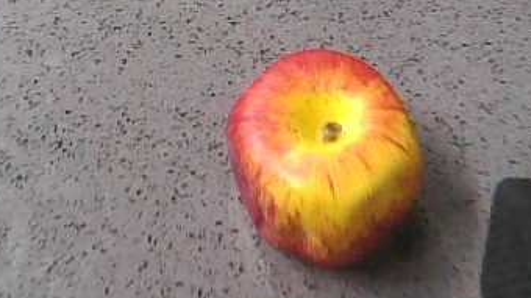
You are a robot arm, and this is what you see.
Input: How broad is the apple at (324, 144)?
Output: 7.2 centimetres
